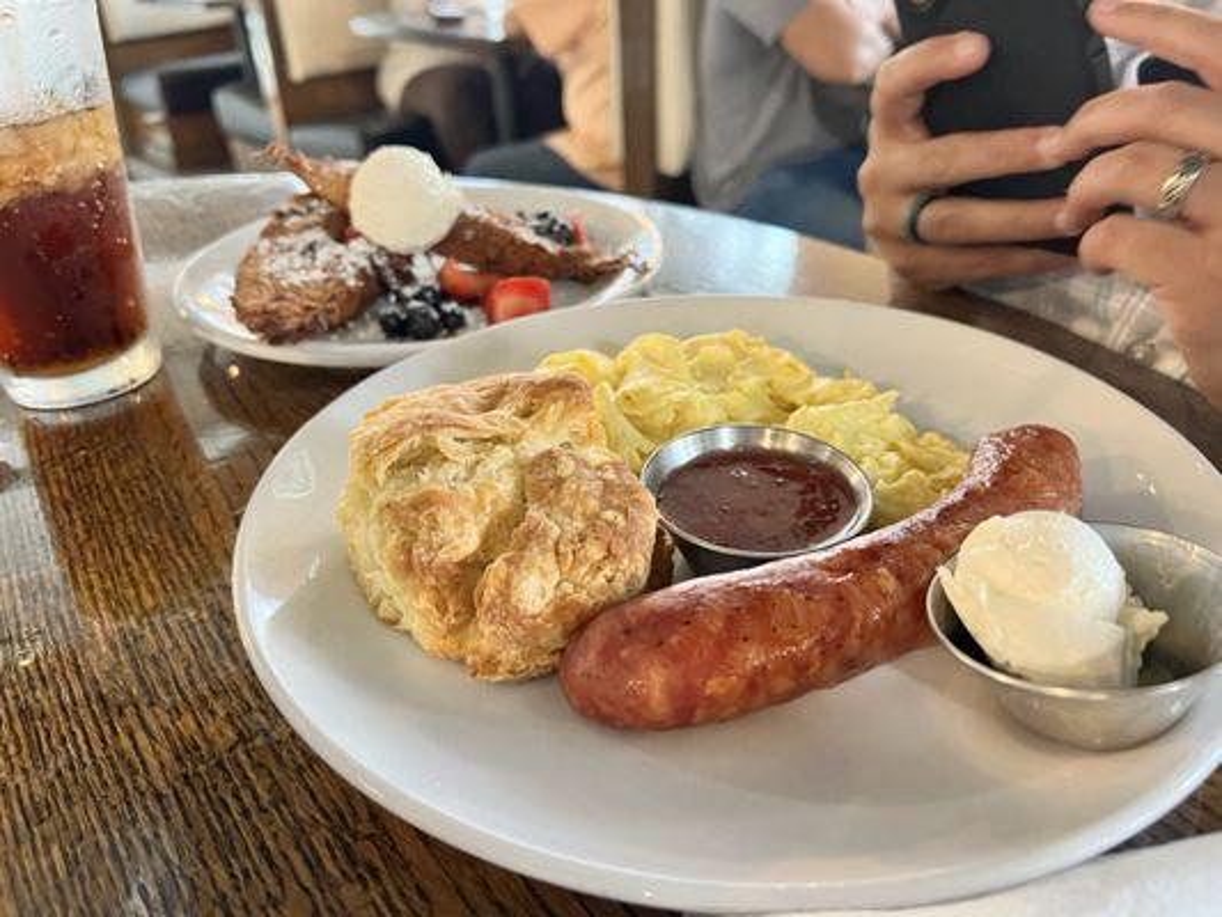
In camera coordinates, the small silver ramekin located at (1170,652) has a depth of 42.8 cm.
Of the white plate located at (363,335) and the golden biscuit located at (494,519), nearest the camera position is the golden biscuit.
Measured from the camera, the grilled sausage located at (803,606) is 42.8 cm away.
Measured from the camera, the closer of the surface at (370,590) and the surface at (957,361) is the surface at (370,590).
